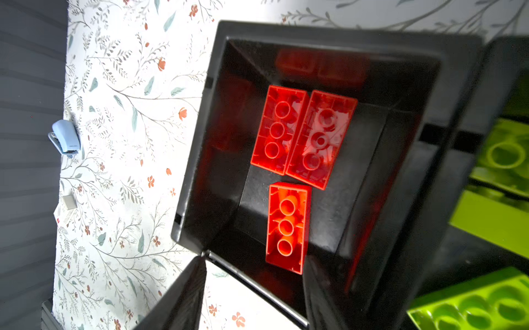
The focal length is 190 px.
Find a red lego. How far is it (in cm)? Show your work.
Pixel: (289, 197)
Opposite edges: (285, 269), (290, 183)
Size in pixels = √((290 − 285)² + (269 − 183)²) = 86 px
Actual size ≈ 6.5 cm
Depth = focal length × actual size ÷ size in pixels = 190 × 6.5 ÷ 86 = 14.4 cm
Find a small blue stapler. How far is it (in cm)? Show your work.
Pixel: (63, 136)
Opposite edges: (55, 146), (75, 131)
Size in pixels = √((75 − 55)² + (146 − 131)²) = 25 px
Actual size ≈ 4.4 cm
Depth = focal length × actual size ÷ size in pixels = 190 × 4.4 ÷ 25 = 33.4 cm
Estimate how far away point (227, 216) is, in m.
0.179
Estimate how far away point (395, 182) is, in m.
0.076
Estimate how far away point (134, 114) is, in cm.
27.0
